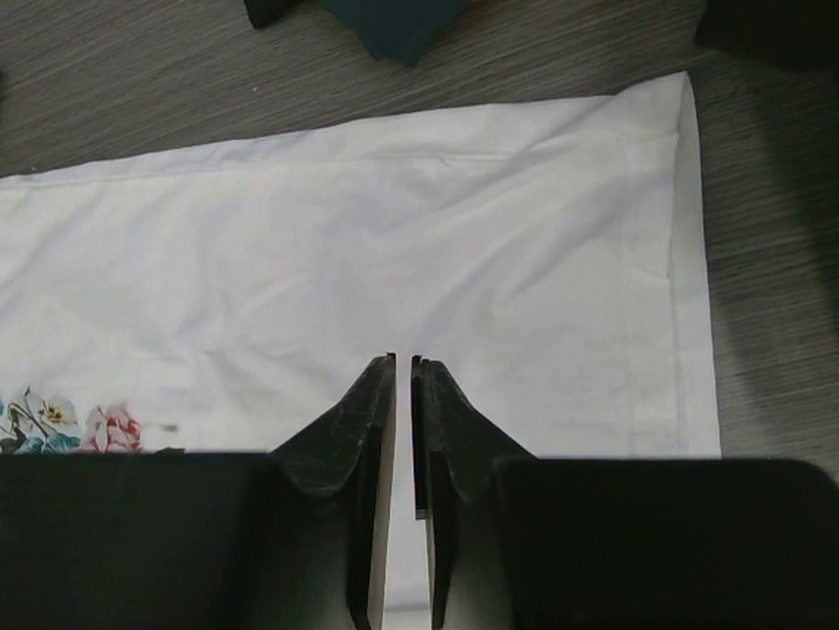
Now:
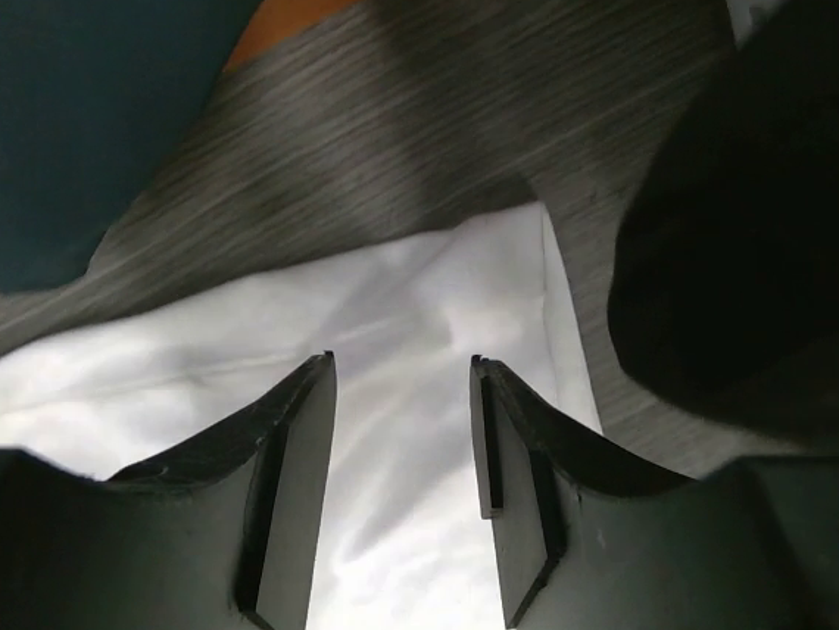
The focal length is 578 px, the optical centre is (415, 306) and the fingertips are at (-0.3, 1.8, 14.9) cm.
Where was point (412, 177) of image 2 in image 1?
[608, 64]
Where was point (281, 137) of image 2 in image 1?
[535, 29]
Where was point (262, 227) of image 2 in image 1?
[508, 80]
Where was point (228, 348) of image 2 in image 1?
[467, 145]
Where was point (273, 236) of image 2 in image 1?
[513, 86]
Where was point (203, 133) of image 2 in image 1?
[491, 22]
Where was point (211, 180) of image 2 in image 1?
[488, 48]
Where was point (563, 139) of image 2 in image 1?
[718, 52]
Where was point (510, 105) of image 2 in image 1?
[683, 27]
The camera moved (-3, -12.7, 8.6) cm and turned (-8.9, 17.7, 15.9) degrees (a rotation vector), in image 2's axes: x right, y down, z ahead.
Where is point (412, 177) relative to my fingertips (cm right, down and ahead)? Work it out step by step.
In image 1: (608, 64)
Lens distortion: small
Corrected for the turn = (608, 64) rotated by (8.9, -17.7, -15.9) degrees = (344, -60)
Shift in y = -60 - 177 = -237 px
Pixels from centre = -60 - 306 = -366 px
Depth = (focal length × move down - pixels from centre × move ahead) / shift = (578 × (-12.7) - (-366) × 8.6) / (-237) = (-7340.6 - (-3147.6)) / (-237) = -4193 / (-237) = 17.7 cm
Right of the camera = (x - centre x) × depth / focal length = (412 - 415) × 17.7 / 578 = -0.1 cm
Down from the camera = (y - centre y) × depth / focal length = (177 - 306) × 17.7 / 578 = -4.0 cm
Offset = (right, down, depth) - fingertips = (-0.1, -4.0, 17.7) - (-0.3, 1.8, 14.9) = (0.2, -5.8, 2.8) cm
Between the fingers? no
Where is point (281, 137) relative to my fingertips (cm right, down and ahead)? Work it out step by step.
In image 1: (535, 29)
Lens distortion: small
Corrected for the turn = (535, 29) rotated by (8.9, -17.7, -15.9) degrees = (257, -92)
Shift in y = -92 - 137 = -229 px
Pixels from centre = -92 - 306 = -398 px
Depth = (focal length × move down - pixels from centre × move ahead) / shift = (578 × (-12.7) - (-398) × 8.6) / (-229) = (-7340.6 - (-3422.8)) / (-229) = -3917.8 / (-229) = 17.1 cm
Right of the camera = (x - centre x) × depth / focal length = (281 - 415) × 17.1 / 578 = -4.0 cm
Down from the camera = (y - centre y) × depth / focal length = (137 - 306) × 17.1 / 578 = -5.0 cm
Offset = (right, down, depth) - fingertips = (-4.0, -5.0, 17.1) - (-0.3, 1.8, 14.9) = (-3.7, -6.8, 2.2) cm
Between the fingers? no
